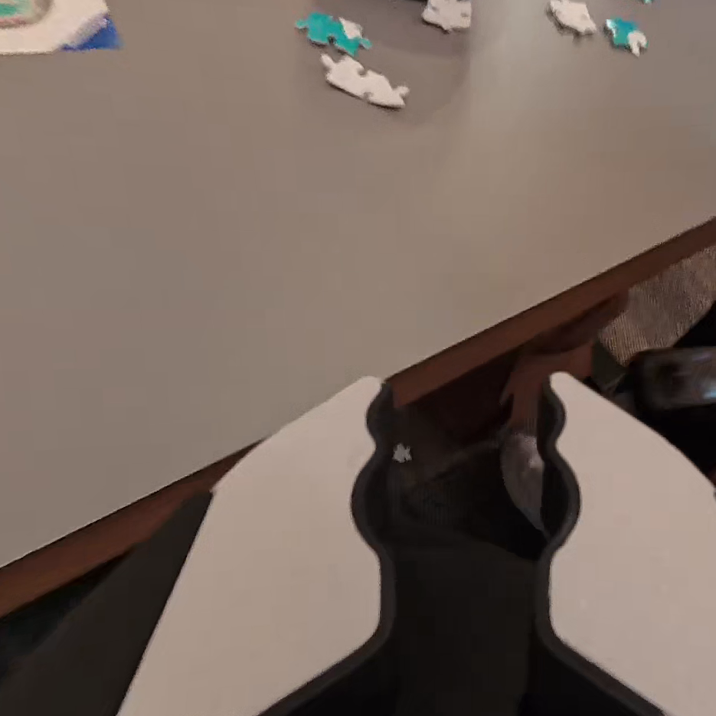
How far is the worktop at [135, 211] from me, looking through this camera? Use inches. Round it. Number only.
11
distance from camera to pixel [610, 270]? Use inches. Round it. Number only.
11
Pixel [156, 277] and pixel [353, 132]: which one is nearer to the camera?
pixel [156, 277]
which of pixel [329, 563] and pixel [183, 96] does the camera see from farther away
pixel [183, 96]
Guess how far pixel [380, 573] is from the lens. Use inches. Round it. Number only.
3
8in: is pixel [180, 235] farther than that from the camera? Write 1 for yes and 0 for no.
1
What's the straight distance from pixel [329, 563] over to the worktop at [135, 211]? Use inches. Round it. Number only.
9
